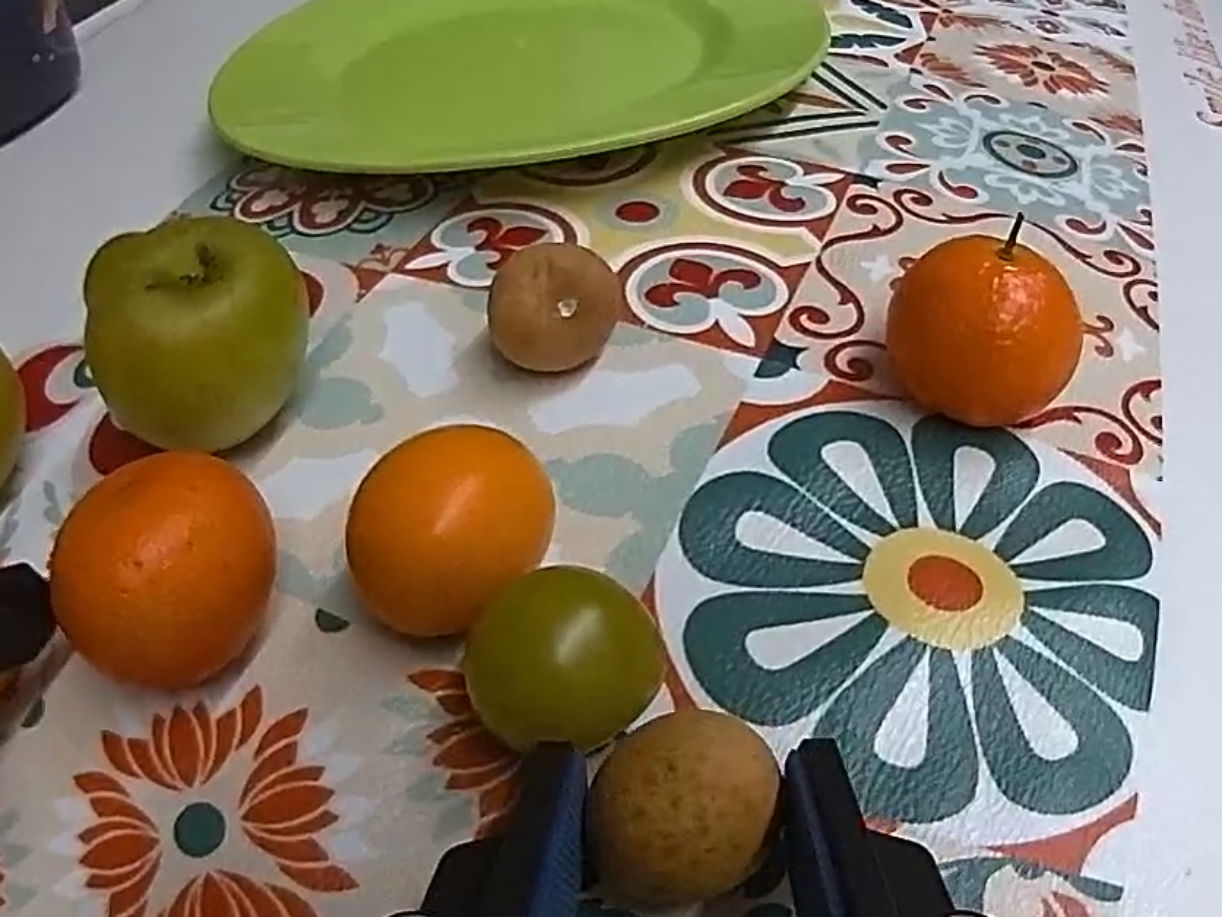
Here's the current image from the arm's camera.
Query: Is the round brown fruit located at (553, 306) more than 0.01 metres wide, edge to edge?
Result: Yes.
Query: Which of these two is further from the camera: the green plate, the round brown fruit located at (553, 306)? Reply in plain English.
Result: I think the green plate.
